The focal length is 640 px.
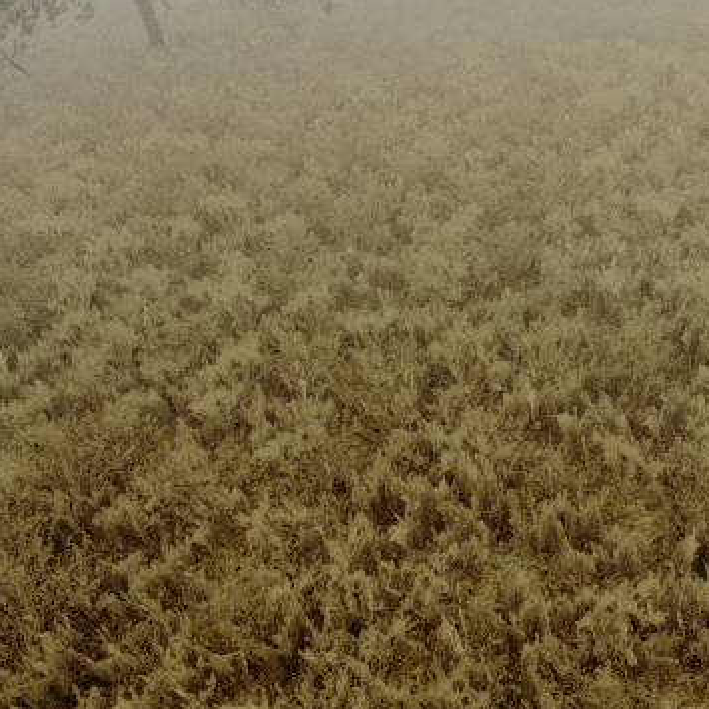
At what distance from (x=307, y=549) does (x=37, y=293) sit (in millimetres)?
4194

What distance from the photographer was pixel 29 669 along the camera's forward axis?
3.67 metres

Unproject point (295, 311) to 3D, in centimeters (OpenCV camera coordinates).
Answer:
(-51, -41, 578)

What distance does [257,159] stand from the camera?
9.32 m

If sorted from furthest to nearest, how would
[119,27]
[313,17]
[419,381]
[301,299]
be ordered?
[119,27] > [313,17] > [301,299] > [419,381]

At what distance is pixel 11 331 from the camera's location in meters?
6.46

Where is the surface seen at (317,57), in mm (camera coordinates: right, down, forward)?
(-815, -6764, 14027)

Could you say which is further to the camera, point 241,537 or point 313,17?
point 313,17

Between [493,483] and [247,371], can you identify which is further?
[247,371]

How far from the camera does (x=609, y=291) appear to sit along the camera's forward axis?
5434 millimetres

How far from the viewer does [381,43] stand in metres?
14.9

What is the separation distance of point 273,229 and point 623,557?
5072mm

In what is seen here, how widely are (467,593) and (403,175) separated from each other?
18.7 ft

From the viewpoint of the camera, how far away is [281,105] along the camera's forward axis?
11.3 metres

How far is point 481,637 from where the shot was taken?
11.6ft

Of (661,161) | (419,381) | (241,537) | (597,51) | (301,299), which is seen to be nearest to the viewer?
(241,537)

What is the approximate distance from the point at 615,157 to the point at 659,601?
536cm

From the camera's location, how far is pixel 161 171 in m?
9.15

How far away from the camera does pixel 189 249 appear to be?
278 inches

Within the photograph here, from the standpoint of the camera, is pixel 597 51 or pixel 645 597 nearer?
pixel 645 597

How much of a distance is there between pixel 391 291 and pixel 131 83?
12013 mm

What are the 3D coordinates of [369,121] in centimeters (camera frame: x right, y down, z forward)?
(27, -399, 1056)

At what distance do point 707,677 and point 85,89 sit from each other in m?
15.6
